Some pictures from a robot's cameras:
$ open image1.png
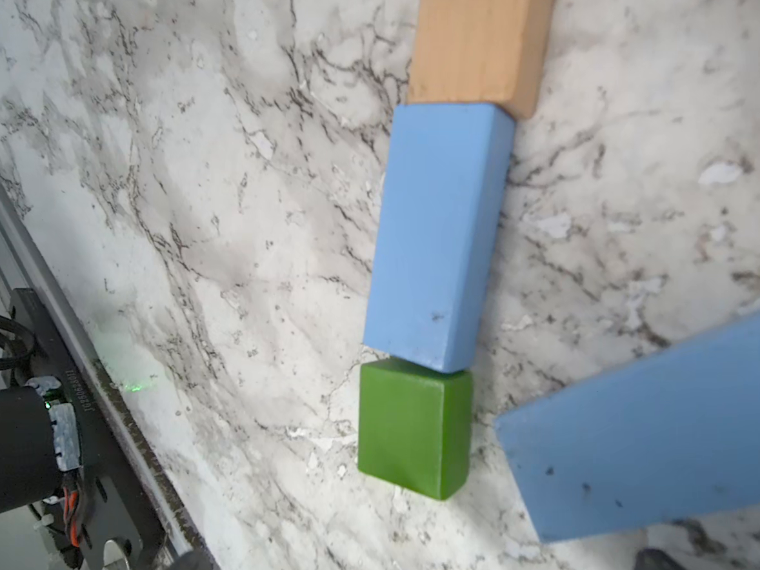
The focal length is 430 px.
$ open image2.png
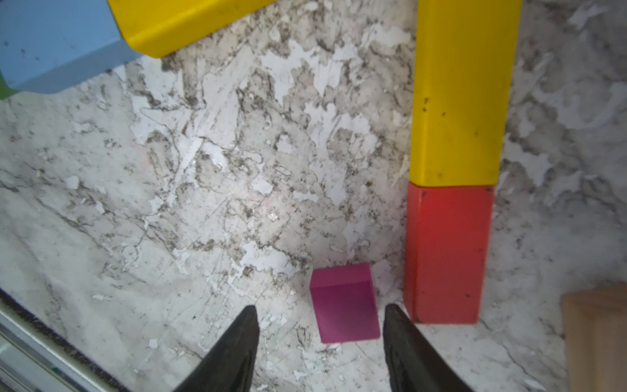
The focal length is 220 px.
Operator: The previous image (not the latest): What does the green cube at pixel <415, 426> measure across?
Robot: 3.2 cm or so.
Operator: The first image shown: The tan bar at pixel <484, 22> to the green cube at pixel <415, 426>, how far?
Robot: ~9.2 cm
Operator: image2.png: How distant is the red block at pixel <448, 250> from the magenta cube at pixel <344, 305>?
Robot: Best guess: 5.2 cm.
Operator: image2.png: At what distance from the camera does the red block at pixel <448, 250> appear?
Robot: Around 9.3 cm.
